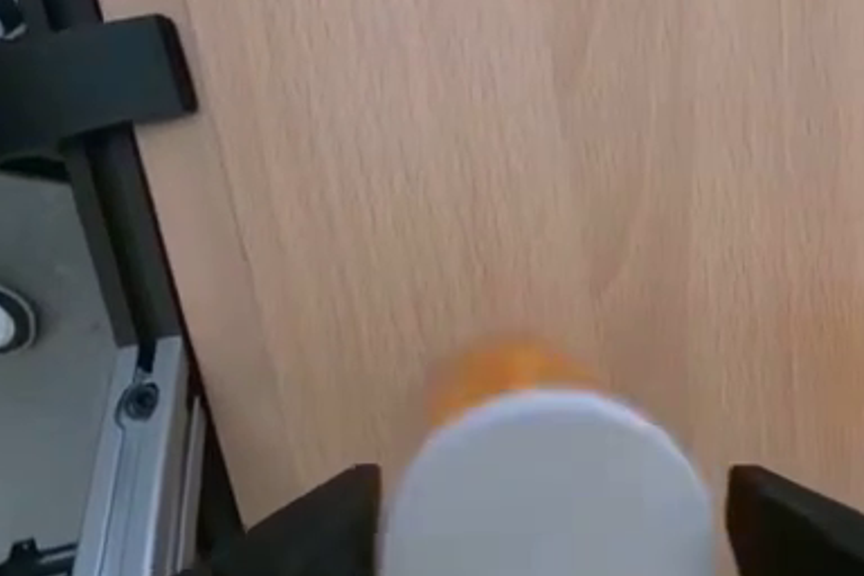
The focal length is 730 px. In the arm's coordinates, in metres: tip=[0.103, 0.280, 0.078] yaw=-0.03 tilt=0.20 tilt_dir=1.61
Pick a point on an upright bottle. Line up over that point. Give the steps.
Upright bottle: pixel (545, 547)
Spot straight below the gripper: (563, 492)
Error right in the image ≈ -0.004 m
Error up in the image ≈ -0.002 m
Image right, in the arm's axes = (cos(yaw), sin(yaw)) = (cos(-0.03), sin(-0.03)) = (1.000, -0.030)
Image up, in the arm's axes = (-sin(yaw), cos(yaw)) = (0.030, 1.000)
Move = error right × image right + error up × image up = -0.004 × (1.000, -0.030) + (-0.002) × (0.030, 1.000) = (-0.004, -0.002) m
New position = tip + move = (0.103, 0.280) + (-0.004, -0.002) = (0.099, 0.278) m
Distance to move = √((-0.004)² + (-0.002)²) = 0.004 m
Lined up to begin with (within 0.02 m)? 0.004 < 0.02, so yes
